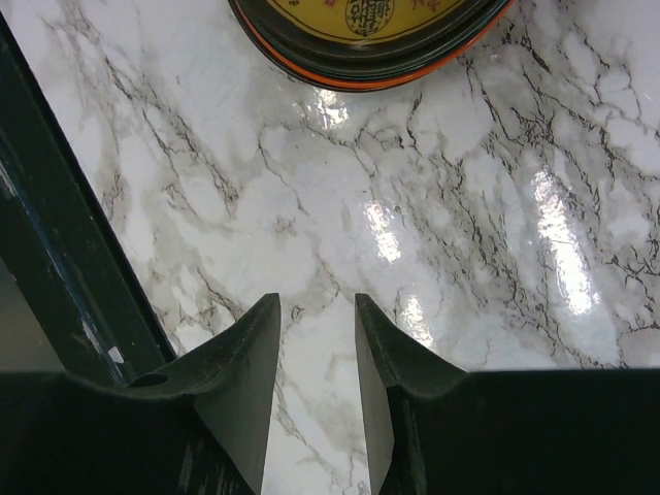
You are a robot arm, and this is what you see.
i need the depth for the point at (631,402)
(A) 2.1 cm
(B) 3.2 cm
B
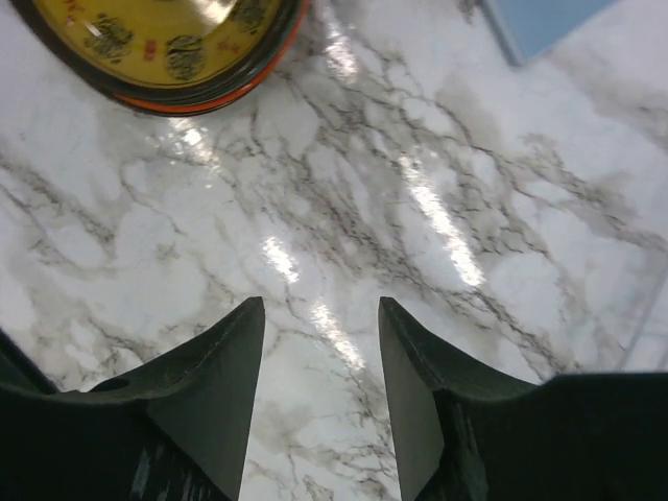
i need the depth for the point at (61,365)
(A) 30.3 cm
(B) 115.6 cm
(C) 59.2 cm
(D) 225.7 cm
A
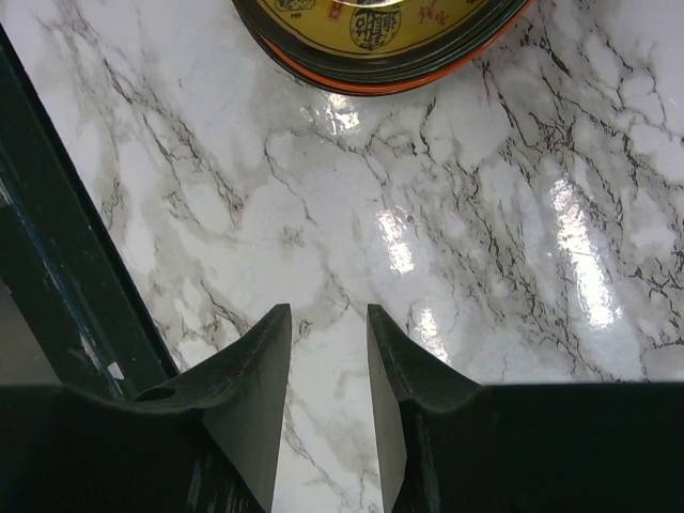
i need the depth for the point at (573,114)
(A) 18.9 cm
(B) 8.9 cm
A
